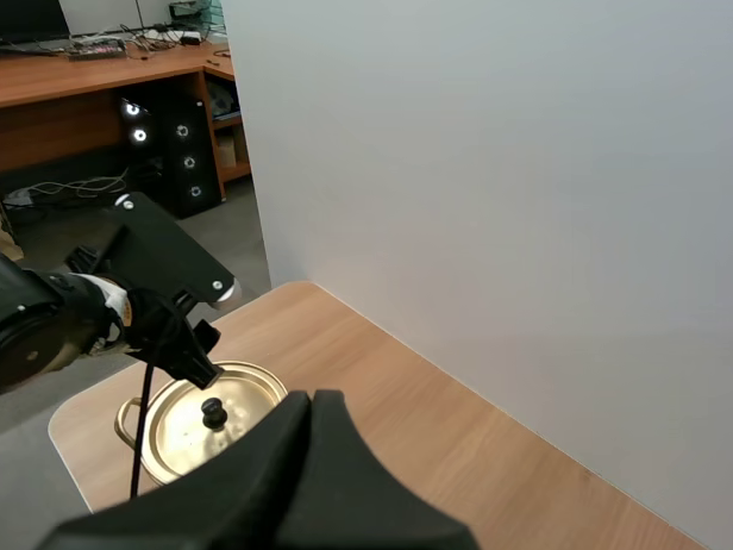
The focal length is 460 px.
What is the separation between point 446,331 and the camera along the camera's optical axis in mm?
635

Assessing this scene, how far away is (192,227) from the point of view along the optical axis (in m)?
2.274

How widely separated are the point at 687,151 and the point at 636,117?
0.045 m

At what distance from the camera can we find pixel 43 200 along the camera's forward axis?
2381 mm

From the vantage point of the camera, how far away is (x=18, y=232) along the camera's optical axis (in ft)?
7.314

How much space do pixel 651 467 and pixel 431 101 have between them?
0.459 meters

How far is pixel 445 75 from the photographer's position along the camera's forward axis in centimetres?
45.8

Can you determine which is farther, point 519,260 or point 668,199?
point 519,260

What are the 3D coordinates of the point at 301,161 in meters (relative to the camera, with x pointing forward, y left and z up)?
(0.697, 0.098, 0.171)

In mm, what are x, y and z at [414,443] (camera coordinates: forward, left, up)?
(581, -61, -214)

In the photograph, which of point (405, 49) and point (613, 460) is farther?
point (613, 460)

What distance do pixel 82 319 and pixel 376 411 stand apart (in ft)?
1.398

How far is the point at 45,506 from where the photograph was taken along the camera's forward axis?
3.931 ft

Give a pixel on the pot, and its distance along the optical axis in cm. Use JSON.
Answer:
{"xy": [186, 437], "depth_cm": 50.4}

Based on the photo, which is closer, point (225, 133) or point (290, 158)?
point (290, 158)

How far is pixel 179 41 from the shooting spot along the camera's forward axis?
242.1cm

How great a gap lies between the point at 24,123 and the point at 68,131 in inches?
7.16

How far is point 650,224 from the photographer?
0.385m
